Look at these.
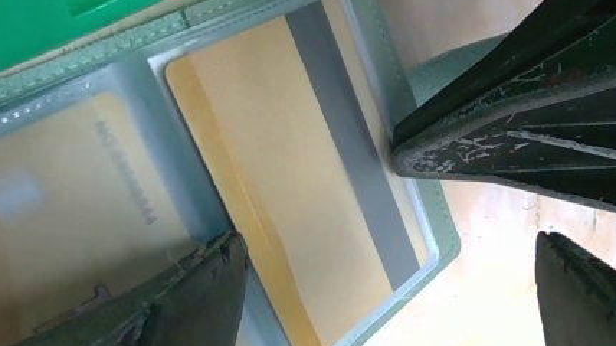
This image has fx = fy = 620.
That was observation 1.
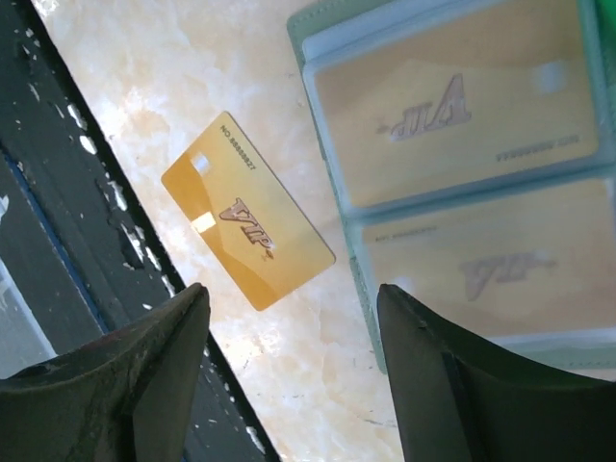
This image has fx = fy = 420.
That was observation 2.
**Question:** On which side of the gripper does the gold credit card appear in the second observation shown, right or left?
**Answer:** right

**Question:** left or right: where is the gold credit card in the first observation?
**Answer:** left

